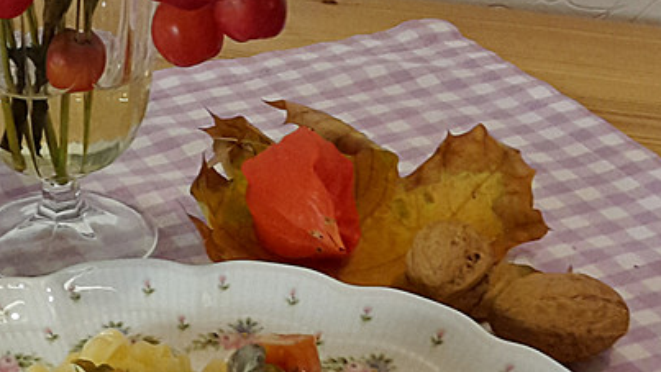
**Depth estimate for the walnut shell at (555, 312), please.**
24.0in

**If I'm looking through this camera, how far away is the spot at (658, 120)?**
30.1in

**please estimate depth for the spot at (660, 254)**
26.8in

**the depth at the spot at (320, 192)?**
24.9in

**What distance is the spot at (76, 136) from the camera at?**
25.6in

